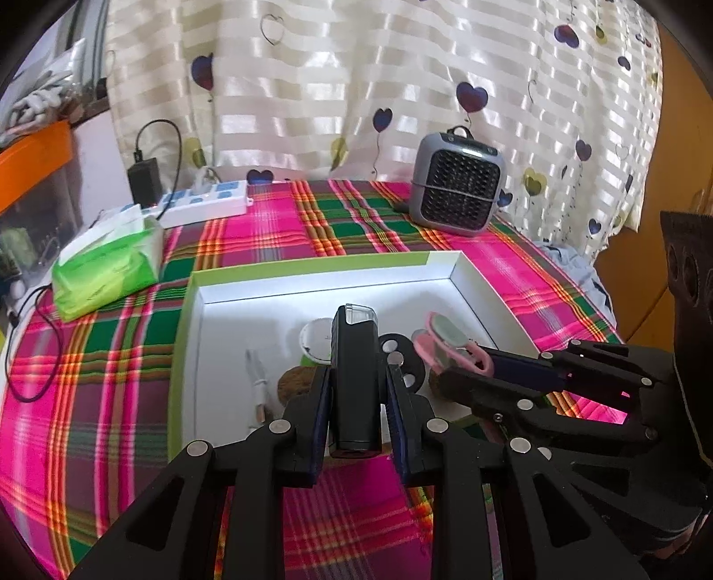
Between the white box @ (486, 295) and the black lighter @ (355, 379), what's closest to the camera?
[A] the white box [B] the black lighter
B
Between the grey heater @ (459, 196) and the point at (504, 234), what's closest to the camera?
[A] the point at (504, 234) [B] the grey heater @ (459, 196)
B
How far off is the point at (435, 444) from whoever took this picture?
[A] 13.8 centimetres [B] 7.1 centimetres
B
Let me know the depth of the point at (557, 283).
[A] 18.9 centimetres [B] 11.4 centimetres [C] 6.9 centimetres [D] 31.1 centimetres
D
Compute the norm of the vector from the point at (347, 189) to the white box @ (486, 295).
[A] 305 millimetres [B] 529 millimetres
A
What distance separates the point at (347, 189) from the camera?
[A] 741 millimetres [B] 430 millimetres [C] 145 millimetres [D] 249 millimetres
B
